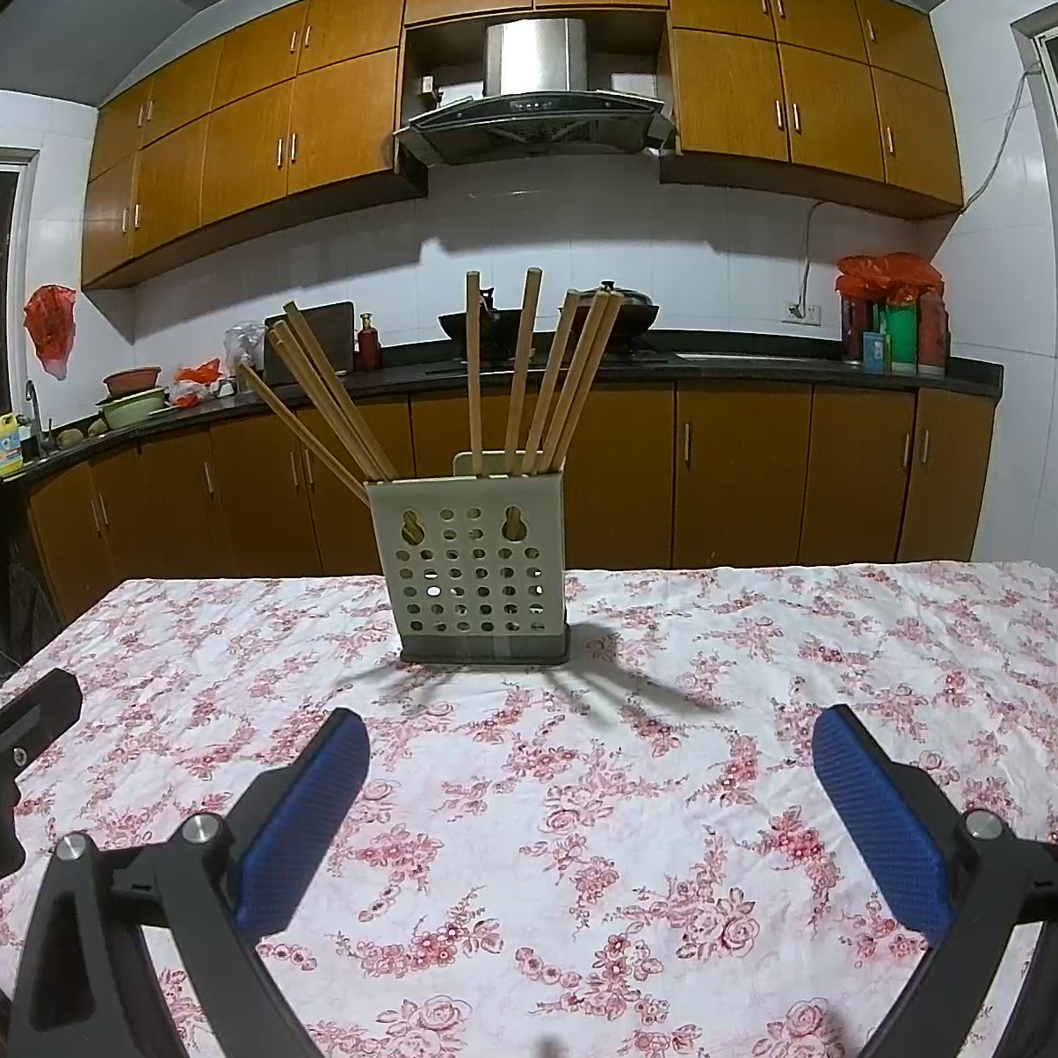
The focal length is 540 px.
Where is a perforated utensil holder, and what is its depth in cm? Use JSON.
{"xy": [471, 552], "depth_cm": 35.6}
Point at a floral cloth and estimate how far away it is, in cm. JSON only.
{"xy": [593, 897], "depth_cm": 21.4}
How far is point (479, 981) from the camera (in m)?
0.171
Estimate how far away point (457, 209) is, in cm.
169.1
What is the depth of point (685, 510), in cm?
159.5
